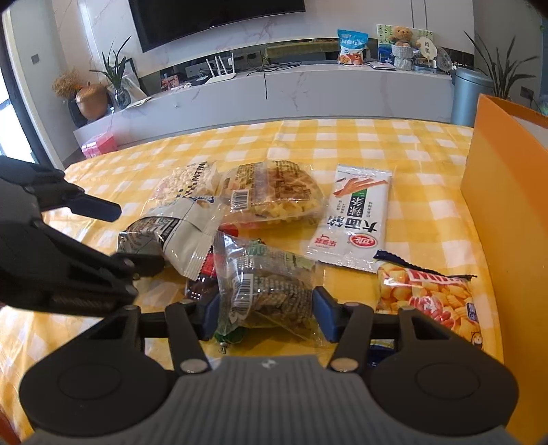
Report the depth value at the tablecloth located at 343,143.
337mm
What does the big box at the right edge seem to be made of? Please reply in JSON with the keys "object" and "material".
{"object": "box", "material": "cardboard"}
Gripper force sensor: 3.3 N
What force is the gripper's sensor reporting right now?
The gripper's force sensor reads 3.3 N.
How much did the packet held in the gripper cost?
I can't tell what the packet cost from the photo.
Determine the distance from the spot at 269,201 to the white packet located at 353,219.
75mm
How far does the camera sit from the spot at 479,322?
132mm
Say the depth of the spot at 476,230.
190mm
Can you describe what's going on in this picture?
A black robotic gripper is reaching over a pile of snack-like packets on a yellow checked tablecloth, with an orange box to the right and a low cabinet with plants and other items in the background.
